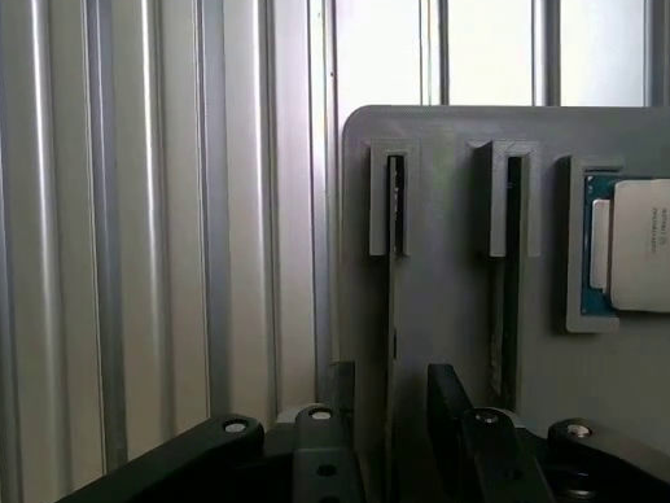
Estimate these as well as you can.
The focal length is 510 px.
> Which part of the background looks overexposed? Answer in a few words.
The top right
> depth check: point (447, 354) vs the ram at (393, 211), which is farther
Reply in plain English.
Point (447, 354).
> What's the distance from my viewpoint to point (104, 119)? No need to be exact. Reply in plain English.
Roughly 186 millimeters from the viewpoint.
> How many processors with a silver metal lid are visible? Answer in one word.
One
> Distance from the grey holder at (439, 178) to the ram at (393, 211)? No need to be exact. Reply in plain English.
Just about 32 millimeters.
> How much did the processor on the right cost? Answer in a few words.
Can't tell from the photo
